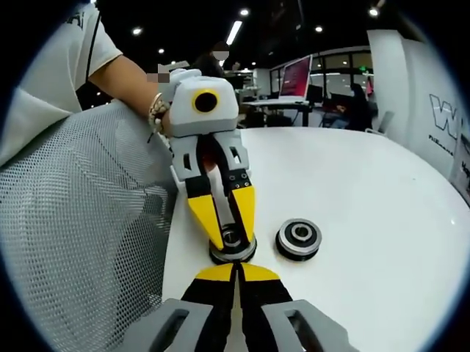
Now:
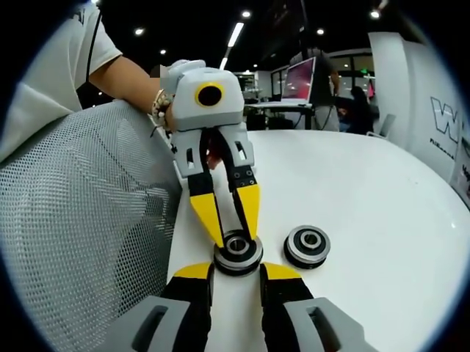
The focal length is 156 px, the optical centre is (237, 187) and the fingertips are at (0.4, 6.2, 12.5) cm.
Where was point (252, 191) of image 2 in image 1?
[248, 193]
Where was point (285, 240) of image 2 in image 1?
[277, 232]
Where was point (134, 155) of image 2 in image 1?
[132, 154]
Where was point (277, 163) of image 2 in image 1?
[272, 160]
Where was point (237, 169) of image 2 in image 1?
[232, 172]
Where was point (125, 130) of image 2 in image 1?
[124, 131]
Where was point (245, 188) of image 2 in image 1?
[240, 190]
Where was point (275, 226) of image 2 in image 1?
[268, 219]
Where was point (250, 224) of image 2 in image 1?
[246, 223]
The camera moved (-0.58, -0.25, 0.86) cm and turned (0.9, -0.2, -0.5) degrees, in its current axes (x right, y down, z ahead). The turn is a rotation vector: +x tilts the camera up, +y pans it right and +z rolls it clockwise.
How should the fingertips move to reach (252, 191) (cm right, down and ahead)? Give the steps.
Match in image 1: (248, 193)
Lens distortion: small
With the camera's turn undone = (248, 193) rotated by (-0.9, 0.2, 0.5) degrees = (248, 196)
Shift in y = 196 − 191 = 5 px, too small to triangulate
Estimated depth ≈ 13.9 cm
Right of the camera = (x − centre x) × depth ÷ focal length = (252 − 237) × 13.9 ÷ 156 = 1.3 cm
Down from the camera = (y − centre y) × depth ÷ focal length = (191 − 187) × 13.9 ÷ 156 = 0.4 cm
From the fingertips = (right, down, depth) − fingertips = (1.3, 0.4, 13.9) − (0.4, 6.2, 12.5) = (0.9, -5.8, 1.4) cm
Between the fingers? no
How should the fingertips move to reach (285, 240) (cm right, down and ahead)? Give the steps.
Match in image 1: (277, 232)
Lens distortion: small
With the camera's turn undone = (277, 232) rotated by (-0.9, 0.2, 0.5) degrees = (277, 235)
Shift in x = 277 − 285 = -8 px, too small to triangulate
Estimated depth ≈ 13.9 cm
Right of the camera ≈ 4.6 cm
Down from the camera ≈ 5.1 cm
From the fingertips = (right, down, depth) − fingertips = (4.6, 5.1, 13.9) − (0.4, 6.2, 12.5) = (4.2, -1.1, 1.4) cm
Between the fingers? maybe
